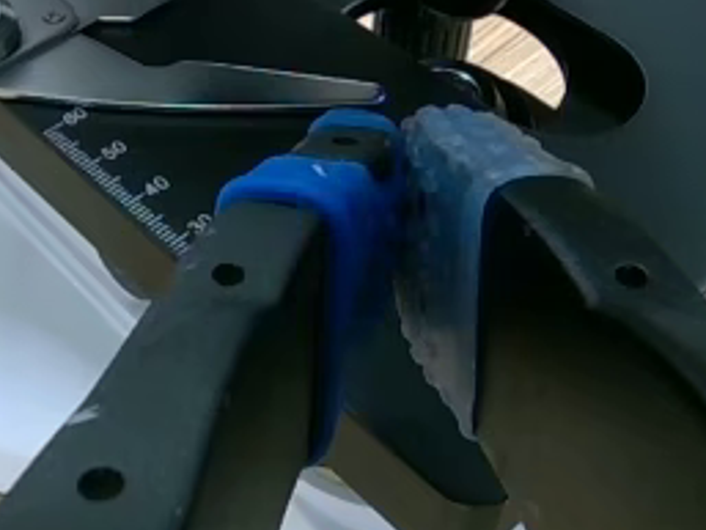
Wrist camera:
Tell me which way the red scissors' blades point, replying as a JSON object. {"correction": "The scissors are not red; the visible part is silver-grey metal.", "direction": "toward the right of the image"}
Say which is nearer to the lens: pixel [193, 391] or pixel [534, 333]. Answer in a sentence. Measured from the camera, the closer of pixel [193, 391] and pixel [534, 333] is pixel [193, 391].
Depth-wise, pixel [493, 157] or the point at [108, 53]: which comes first? Answer in a sentence. Of pixel [493, 157] and the point at [108, 53], the one in front from the camera's view is pixel [493, 157].
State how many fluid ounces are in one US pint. One US pint contains 16 US fluid ounces.
From the viewpoint of this shot, is pixel [372, 448] under 0.06m away? No
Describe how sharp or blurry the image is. Somewhat soft and blurry
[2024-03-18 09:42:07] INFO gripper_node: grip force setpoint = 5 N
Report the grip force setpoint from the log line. 5 N
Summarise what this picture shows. Two dark gripper fingers, one with a blue covering and one with a translucent covering, reach over a dark surface with a printed scale, near a pair of metal scissors.
